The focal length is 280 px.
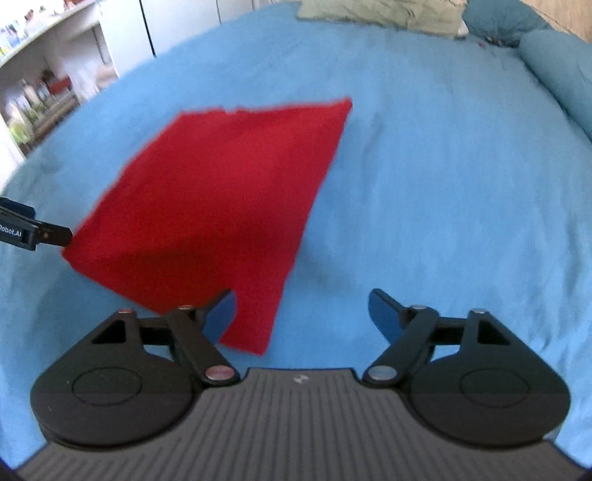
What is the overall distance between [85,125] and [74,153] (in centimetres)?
13.2

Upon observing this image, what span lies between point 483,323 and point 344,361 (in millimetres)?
111

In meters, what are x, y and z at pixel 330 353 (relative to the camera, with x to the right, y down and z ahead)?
(0.020, 0.075, 0.173)

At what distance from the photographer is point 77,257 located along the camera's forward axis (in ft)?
0.739

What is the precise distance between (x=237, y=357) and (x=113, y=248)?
0.167m

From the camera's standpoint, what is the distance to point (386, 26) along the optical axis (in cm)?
71.1

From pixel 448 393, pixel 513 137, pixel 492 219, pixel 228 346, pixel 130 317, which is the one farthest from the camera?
pixel 513 137

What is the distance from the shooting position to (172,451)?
0.034m

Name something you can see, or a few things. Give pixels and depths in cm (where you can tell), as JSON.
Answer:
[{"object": "red cloth", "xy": [221, 207]}, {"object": "pale green pillow", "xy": [381, 13], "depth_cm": 70.2}]

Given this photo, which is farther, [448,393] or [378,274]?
[378,274]

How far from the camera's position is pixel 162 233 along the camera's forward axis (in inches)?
9.11

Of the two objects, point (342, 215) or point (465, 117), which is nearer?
point (342, 215)

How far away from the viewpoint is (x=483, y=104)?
0.420 metres

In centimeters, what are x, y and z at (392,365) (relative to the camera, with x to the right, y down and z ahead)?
(2.3, 3.1, 6.2)

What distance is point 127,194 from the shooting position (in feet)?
0.889

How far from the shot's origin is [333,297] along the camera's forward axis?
0.655 ft

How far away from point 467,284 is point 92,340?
0.244m

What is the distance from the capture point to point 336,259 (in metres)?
0.222
